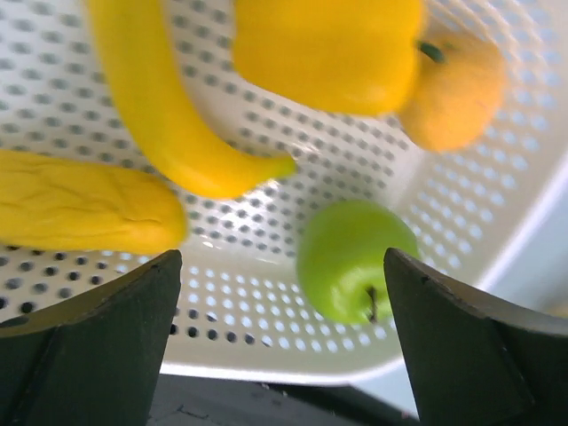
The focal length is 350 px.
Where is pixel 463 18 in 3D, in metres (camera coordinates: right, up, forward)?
(0.098, 0.105, 0.188)

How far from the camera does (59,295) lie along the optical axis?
18.2 cm

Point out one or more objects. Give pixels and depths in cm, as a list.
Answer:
- basket [497,204]: 20.7 cm

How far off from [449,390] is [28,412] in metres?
0.10

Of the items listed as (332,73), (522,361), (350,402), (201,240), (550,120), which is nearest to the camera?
(522,361)

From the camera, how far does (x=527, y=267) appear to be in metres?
0.35

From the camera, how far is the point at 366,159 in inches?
9.70

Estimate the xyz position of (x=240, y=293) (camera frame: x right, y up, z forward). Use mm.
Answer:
(-31, -57, 238)

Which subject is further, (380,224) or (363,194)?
(363,194)

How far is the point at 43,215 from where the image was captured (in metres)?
0.17

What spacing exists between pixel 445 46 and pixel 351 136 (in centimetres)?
7.5

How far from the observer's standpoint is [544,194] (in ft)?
0.61

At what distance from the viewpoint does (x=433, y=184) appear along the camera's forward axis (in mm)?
247

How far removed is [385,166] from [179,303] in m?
0.17

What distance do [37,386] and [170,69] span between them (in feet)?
0.49

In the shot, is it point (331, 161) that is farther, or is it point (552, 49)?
point (331, 161)

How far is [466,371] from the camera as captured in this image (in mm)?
84

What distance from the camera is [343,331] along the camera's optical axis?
9.30 inches
